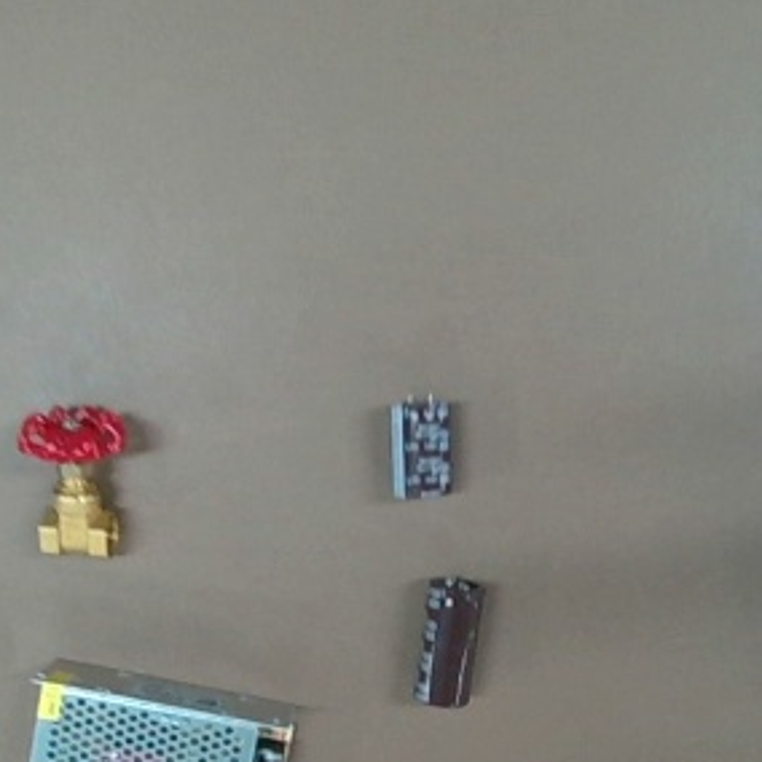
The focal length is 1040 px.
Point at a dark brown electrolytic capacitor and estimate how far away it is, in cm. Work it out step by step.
Location: (454, 596)
Edges: (440, 703), (458, 578)
Size in pixels = sqrt((458 - 440)^2 + (703 - 578)^2) = 126 px
True size: about 6.5 cm
Distance = focal length * true size / size in pixels = 1040 * 6.5 / 126 = 53.7 cm
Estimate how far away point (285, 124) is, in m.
0.514
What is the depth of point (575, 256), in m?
0.522
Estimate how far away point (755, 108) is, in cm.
51.2
